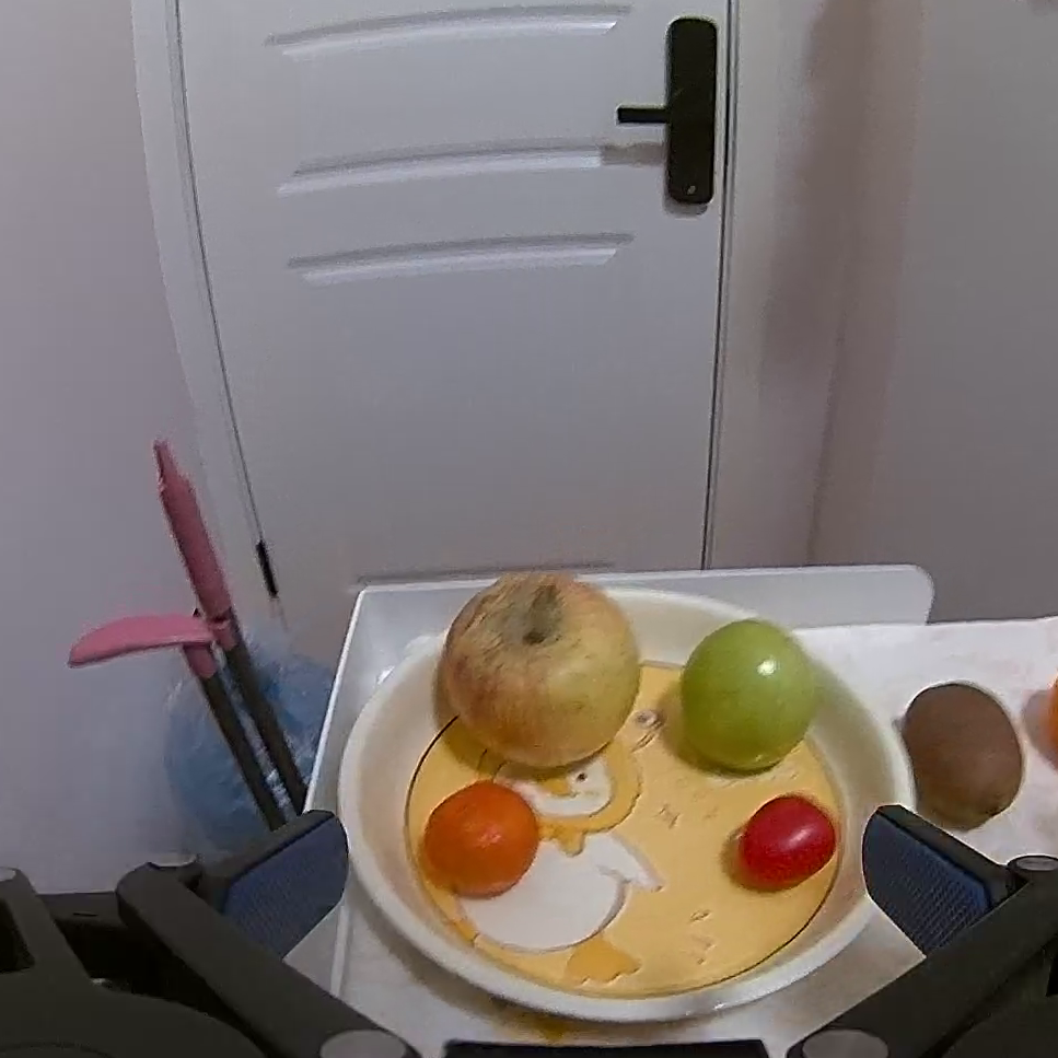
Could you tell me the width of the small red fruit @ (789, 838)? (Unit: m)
Around 0.036 metres
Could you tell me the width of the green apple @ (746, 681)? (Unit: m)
Around 0.053 metres
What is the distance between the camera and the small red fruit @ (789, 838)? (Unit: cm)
Around 26.4 centimetres
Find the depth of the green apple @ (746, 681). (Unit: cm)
Around 29.7 centimetres
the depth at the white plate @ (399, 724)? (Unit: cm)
Around 31.1 centimetres
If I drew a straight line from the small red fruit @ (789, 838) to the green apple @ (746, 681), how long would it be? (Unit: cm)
Around 6.2 centimetres
